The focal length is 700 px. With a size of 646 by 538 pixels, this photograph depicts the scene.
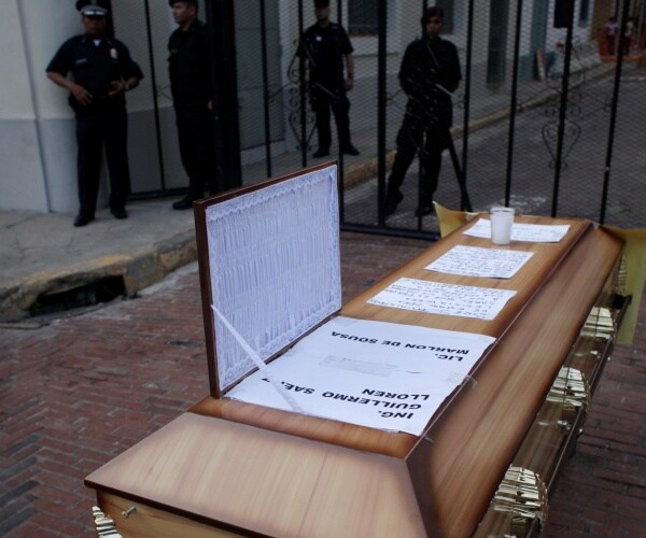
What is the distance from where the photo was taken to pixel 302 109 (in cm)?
583

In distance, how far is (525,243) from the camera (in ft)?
8.07

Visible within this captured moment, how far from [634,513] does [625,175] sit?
6512 mm

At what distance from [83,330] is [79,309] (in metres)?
0.48

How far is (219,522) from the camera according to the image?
3.69 feet

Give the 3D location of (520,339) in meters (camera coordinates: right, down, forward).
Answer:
(0.47, 0.17, 1.68)

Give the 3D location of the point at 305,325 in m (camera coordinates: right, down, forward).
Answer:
(-0.04, 0.14, 1.70)

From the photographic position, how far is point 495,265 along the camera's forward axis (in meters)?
2.22

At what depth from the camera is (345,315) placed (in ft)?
6.01

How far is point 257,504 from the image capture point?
1.14 metres

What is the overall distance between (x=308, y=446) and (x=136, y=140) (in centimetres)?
609

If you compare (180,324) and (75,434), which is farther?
(180,324)

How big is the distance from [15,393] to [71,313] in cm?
119

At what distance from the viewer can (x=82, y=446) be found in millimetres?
3072

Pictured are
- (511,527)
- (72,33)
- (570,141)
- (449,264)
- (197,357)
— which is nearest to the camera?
(511,527)

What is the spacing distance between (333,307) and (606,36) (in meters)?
20.2

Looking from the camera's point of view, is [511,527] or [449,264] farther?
[449,264]

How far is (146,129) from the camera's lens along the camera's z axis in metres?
6.88

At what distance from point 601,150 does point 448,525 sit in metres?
9.93

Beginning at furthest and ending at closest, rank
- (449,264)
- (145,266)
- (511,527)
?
1. (145,266)
2. (449,264)
3. (511,527)

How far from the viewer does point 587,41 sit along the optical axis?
1923cm

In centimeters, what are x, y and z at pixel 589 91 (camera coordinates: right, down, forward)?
(579, -385, 1522)

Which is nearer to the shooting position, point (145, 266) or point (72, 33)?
point (145, 266)
